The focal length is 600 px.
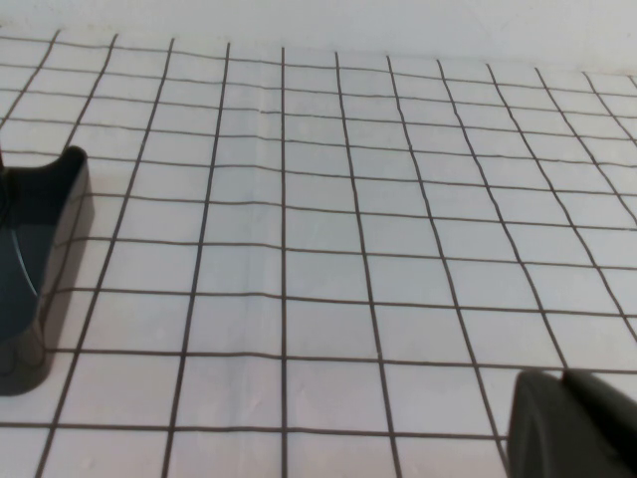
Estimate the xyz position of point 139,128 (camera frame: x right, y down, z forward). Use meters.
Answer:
(-0.124, -0.087, 0.426)

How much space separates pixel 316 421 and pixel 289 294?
7.8 centimetres

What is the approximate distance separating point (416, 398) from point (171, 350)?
120 mm

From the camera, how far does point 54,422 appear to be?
25.9 cm

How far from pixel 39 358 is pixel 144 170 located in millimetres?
162

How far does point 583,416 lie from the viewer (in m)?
0.096

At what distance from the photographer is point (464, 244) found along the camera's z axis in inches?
14.84

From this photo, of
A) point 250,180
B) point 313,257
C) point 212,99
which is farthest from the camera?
point 212,99

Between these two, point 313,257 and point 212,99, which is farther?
point 212,99

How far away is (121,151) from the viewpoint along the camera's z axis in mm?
405

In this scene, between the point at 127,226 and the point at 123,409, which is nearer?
the point at 123,409

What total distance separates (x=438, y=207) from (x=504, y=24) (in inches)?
9.48

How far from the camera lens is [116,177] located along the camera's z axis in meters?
0.384

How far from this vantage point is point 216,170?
40.1 centimetres

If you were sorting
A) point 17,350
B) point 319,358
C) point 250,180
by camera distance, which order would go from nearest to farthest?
point 17,350, point 319,358, point 250,180

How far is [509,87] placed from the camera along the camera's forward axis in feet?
1.767

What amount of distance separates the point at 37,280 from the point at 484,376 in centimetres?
23.3

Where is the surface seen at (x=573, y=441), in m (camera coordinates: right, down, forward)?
(0.038, 0.028, 0.089)

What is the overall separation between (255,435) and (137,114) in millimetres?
271

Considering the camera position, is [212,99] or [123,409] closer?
[123,409]

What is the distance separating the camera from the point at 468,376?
0.303 meters

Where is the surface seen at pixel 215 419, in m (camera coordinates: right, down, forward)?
(-0.045, 0.074, 0.269)

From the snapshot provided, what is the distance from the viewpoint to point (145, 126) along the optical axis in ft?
1.409
